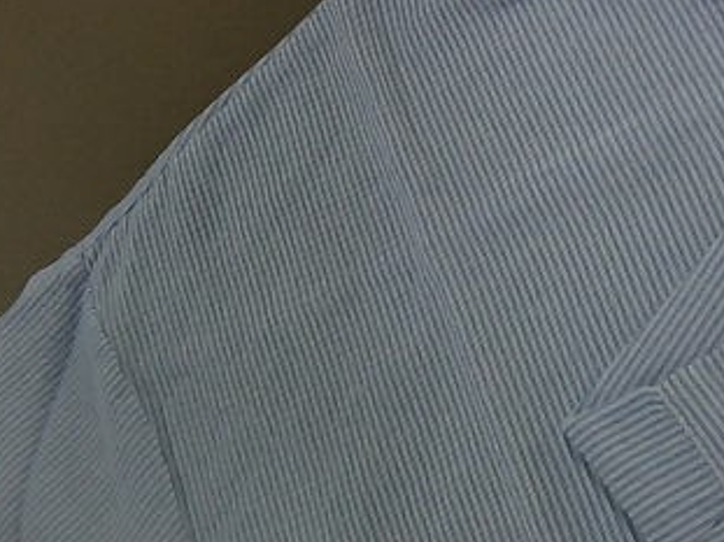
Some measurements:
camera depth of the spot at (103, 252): 37.8 centimetres
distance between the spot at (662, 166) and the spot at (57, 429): 21.9 centimetres
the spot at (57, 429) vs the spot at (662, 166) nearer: the spot at (662, 166)
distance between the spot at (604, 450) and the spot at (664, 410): 1.9 centimetres
